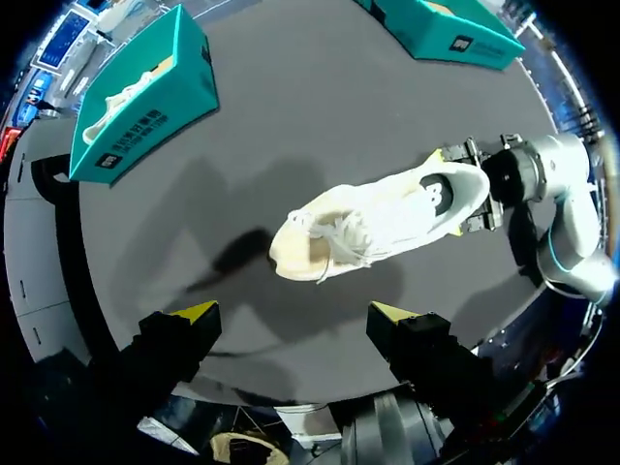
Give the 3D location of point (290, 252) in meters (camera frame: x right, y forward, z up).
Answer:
(-0.016, 0.241, -0.024)

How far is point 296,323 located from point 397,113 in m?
0.379

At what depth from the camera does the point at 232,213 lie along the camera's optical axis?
1.012 ft

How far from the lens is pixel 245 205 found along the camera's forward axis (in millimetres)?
305

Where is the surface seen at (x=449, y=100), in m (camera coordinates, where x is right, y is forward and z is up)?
(0.278, 0.252, 0.250)

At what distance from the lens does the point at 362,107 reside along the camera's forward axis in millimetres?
276

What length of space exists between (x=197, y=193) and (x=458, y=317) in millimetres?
522

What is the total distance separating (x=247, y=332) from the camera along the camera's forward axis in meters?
0.318

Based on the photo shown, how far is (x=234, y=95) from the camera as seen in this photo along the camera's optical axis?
29.6 centimetres

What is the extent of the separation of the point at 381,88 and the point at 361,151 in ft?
0.436

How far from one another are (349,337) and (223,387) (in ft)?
1.027

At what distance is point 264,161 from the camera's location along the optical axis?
0.977 ft

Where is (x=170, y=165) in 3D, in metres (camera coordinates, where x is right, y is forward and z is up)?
(-0.255, 0.318, 0.128)

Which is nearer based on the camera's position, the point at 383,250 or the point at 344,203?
the point at 383,250

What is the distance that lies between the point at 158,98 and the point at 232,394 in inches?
23.23

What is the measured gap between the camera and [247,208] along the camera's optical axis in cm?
30.5

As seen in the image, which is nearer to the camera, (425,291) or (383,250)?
(383,250)

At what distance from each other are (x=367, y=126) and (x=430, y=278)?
0.261 m

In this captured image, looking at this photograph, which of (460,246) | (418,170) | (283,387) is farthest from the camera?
(283,387)

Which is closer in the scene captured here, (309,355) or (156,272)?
(309,355)

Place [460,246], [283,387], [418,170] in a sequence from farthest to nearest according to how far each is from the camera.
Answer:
1. [283,387]
2. [460,246]
3. [418,170]

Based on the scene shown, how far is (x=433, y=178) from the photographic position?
238 millimetres

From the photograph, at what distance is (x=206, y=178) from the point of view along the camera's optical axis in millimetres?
310
